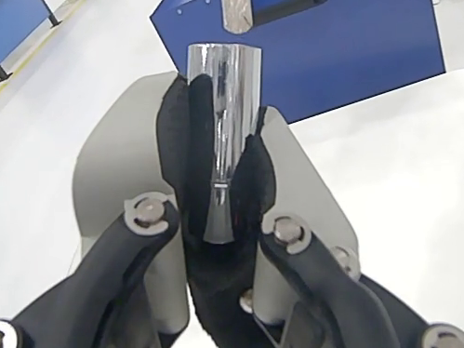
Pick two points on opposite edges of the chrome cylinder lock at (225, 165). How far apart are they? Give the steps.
Physical span ≈ 5.0 cm
Edge pixels: (225, 44), (225, 244)
Span in pixels = 244 - 44 = 200 px
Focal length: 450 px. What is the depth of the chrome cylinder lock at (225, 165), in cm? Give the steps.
Distance = focal length * physical span / span in pixels = 450 * 5.0 / 200 = 11.2 cm
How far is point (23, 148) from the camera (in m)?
2.65
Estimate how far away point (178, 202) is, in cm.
10.3
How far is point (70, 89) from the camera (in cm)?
314.0
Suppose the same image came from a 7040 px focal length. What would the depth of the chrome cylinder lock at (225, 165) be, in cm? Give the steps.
Distance = focal length * physical span / span in pixels = 7040 * 5.0 / 200 = 176.0 cm
